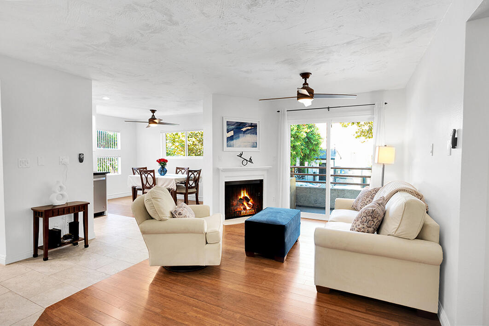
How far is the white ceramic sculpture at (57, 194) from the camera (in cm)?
361.3
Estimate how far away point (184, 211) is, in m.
3.137
